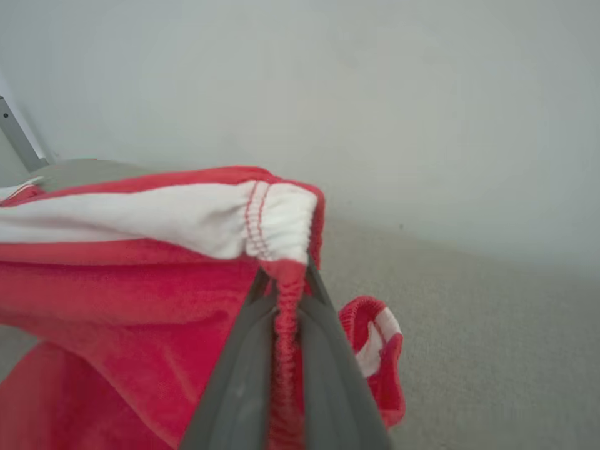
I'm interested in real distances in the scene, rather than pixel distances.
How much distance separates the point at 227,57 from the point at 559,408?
21.22 inches

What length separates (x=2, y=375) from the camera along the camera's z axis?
198 millimetres

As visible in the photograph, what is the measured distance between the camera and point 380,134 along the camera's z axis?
433 millimetres

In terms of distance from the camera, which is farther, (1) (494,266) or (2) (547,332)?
(1) (494,266)

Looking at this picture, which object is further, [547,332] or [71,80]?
[71,80]

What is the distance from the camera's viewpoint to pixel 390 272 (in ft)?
0.872

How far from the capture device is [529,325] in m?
0.228

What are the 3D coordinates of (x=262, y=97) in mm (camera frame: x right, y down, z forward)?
(-60, -201, 481)

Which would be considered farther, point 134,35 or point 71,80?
point 71,80

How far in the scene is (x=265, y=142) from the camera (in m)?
0.532

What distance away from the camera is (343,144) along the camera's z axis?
0.468 m

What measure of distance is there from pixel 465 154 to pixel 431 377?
306 millimetres

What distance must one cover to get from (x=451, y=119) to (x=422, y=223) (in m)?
0.170

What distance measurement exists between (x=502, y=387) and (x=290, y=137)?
0.421m

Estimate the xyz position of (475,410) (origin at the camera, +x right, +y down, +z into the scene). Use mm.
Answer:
(105, 111, 182)

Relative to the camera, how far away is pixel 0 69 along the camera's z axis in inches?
27.70

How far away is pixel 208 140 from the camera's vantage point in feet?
1.944

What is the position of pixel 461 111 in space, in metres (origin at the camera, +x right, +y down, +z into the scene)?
(0.197, -0.138, 0.371)

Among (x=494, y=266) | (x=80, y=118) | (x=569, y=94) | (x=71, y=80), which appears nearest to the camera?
(x=494, y=266)

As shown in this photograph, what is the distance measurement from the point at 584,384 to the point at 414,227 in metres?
0.325

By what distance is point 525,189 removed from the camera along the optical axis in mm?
391

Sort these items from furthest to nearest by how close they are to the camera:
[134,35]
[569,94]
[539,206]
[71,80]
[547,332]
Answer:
[71,80]
[134,35]
[539,206]
[569,94]
[547,332]

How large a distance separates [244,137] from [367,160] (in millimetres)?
225
